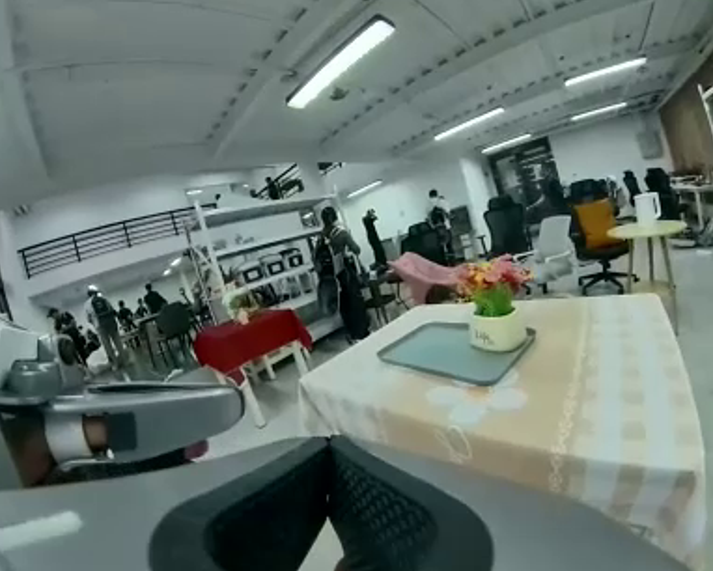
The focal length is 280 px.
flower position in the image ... [493, 305]
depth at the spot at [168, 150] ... 2.6 meters
